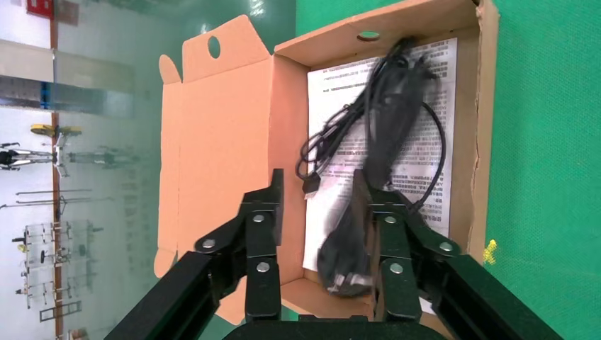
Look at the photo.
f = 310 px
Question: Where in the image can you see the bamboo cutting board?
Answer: Not in frame

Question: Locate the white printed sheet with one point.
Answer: <433, 85>

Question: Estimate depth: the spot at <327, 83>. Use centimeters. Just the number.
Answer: 29.5

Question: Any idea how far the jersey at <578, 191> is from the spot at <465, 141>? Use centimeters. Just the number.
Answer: Can't see any jersey

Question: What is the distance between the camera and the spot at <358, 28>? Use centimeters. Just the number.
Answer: 22.7

